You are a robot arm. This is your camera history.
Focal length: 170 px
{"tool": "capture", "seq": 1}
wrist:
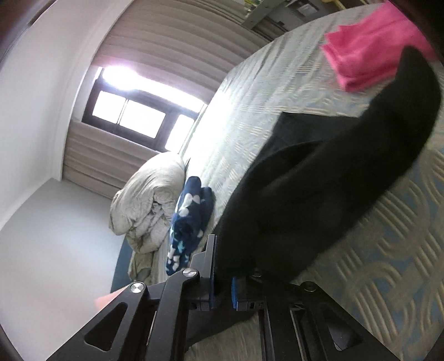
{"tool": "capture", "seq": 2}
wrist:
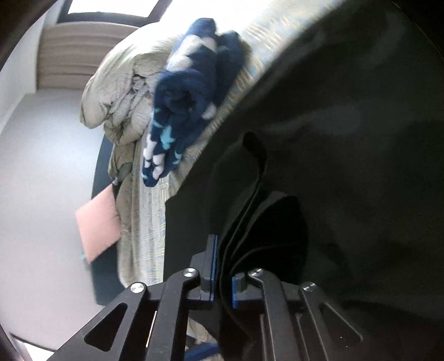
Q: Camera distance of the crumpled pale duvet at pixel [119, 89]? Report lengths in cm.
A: Approximately 49.9cm.
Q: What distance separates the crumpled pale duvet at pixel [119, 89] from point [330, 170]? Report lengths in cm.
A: Approximately 75.5cm.
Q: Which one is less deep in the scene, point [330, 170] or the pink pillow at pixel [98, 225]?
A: Point [330, 170].
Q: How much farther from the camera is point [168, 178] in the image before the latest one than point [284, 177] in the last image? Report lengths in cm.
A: 82.8cm.
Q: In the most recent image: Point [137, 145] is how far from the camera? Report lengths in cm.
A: Approximately 86.5cm.
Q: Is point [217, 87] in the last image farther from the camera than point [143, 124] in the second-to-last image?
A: No.
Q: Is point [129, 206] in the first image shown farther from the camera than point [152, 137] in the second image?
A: Yes.
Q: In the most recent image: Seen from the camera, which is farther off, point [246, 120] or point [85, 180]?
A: Point [85, 180].
